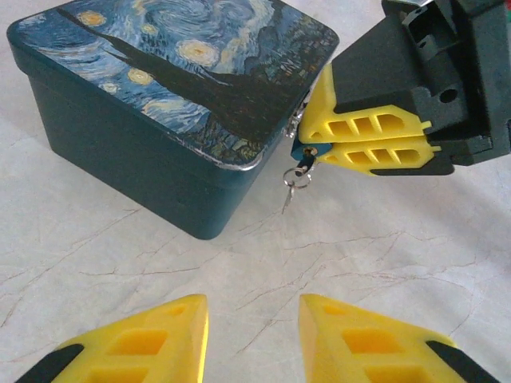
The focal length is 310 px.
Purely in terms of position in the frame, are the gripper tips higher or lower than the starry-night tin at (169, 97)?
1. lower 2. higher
1.
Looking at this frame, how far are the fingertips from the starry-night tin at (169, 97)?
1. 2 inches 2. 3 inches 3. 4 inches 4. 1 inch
3.
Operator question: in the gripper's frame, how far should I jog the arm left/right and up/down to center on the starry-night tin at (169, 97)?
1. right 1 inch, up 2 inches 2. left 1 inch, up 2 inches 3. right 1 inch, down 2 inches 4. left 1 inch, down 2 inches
2.
